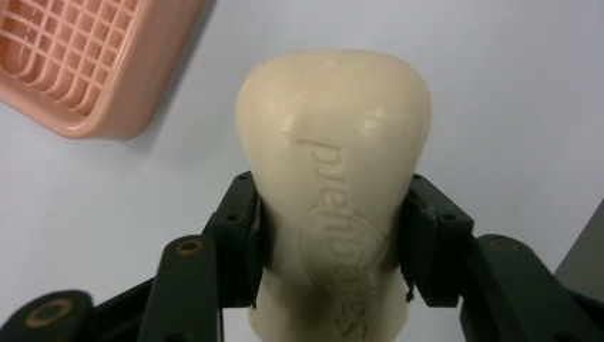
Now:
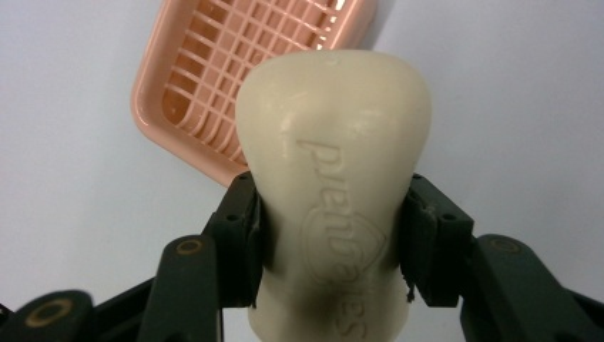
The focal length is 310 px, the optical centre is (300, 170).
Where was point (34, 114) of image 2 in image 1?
out of view
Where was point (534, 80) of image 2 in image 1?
[361, 28]
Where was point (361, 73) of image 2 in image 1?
moved
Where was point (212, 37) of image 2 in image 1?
out of view
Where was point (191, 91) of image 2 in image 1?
[31, 40]
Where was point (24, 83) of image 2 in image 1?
out of view
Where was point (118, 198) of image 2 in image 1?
out of view
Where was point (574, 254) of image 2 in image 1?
hidden
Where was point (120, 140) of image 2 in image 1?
out of view
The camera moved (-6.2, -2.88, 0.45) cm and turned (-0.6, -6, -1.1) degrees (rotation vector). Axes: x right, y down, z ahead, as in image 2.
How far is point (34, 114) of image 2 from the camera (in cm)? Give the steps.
Same point in image 1: out of view, so can't triangulate
Depth by eye ≈ 21.5 cm
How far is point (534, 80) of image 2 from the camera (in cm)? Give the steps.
Same point in image 1: (361, 28)
Lens distortion: small
Corrected for the turn = (361, 28) rotated by (0.6, 6, 1.1) degrees = (399, 22)
Shift in x = 399 - 534 = -135 px
Pixels from centre = 399 - 300 = 99 px
Depth = (focal length × move right - pixels from centre × move ahead) / shift = (310 × (-6.2) - 99 × 0.45) / (-135) = (-1922 - 44.55) / (-135) = -1966.55 / (-135) = 14.6 cm
